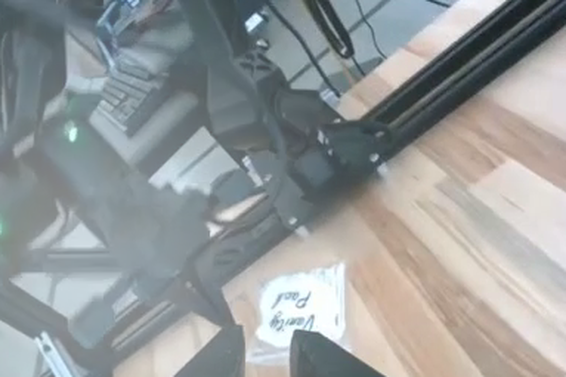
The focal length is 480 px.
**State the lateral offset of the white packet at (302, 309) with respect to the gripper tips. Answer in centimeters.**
Right 6.7 centimeters.

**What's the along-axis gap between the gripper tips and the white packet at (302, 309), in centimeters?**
Roughly 32.6 centimeters.

